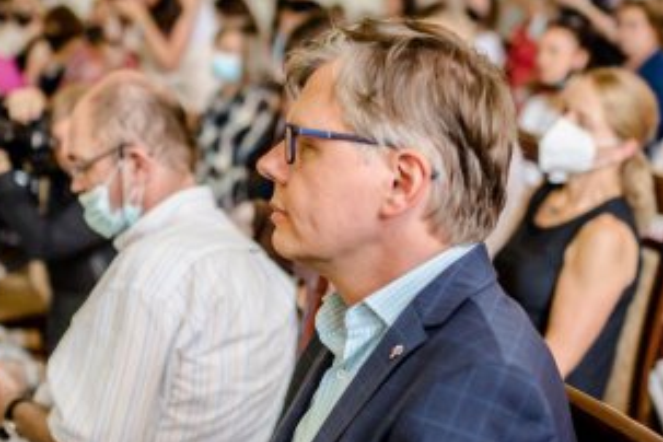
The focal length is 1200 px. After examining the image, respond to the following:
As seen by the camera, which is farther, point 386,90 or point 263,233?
point 263,233

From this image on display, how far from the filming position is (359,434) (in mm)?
1178

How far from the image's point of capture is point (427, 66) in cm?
125

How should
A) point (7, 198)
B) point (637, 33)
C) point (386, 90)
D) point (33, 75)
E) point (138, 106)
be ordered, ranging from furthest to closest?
point (33, 75) > point (637, 33) > point (7, 198) > point (138, 106) > point (386, 90)

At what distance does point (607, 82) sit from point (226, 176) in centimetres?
176

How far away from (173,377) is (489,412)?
0.83 metres

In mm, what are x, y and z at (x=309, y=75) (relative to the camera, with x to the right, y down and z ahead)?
(-25, -166, 1386)

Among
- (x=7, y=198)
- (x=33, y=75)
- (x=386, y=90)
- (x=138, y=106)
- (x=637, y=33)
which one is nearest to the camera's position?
(x=386, y=90)

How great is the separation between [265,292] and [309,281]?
317mm

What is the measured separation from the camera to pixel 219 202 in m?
4.09

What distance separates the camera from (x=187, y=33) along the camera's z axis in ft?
18.8

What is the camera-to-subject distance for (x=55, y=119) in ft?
9.67

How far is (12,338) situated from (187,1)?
3.04 m

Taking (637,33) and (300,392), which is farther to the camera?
(637,33)

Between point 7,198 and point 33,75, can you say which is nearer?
point 7,198

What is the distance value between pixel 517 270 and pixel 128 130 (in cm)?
89

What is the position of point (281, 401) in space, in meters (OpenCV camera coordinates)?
(-0.09, 0.31, 2.02)

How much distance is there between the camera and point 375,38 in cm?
127

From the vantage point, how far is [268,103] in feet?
13.7

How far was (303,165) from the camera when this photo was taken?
1289 mm

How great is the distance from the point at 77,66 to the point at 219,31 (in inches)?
34.2

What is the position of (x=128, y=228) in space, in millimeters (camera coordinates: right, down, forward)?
(-373, 14, 2196)

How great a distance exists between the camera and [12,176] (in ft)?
9.35
